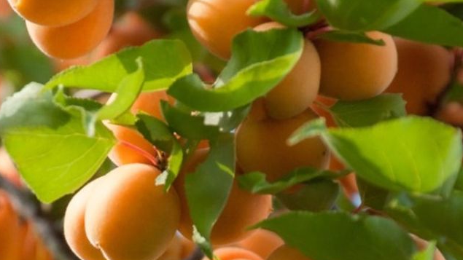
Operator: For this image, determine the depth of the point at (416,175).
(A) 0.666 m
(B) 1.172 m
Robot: A
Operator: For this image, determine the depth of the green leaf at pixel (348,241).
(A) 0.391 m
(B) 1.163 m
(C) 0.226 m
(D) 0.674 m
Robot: D
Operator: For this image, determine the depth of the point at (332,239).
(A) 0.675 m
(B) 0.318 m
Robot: A
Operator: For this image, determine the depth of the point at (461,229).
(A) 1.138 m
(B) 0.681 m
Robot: B
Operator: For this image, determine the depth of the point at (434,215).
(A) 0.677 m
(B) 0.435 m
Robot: A
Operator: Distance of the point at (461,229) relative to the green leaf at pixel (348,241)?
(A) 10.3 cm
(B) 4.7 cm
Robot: B
